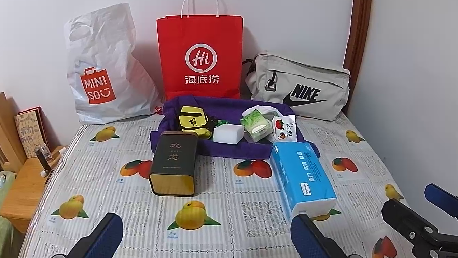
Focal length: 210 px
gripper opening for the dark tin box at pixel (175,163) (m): 0.077
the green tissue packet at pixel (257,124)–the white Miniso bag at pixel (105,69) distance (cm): 39.6
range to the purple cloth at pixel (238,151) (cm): 45.4
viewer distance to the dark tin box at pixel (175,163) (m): 0.364
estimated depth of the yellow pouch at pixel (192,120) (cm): 51.6
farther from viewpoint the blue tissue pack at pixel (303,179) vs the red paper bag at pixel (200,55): red paper bag
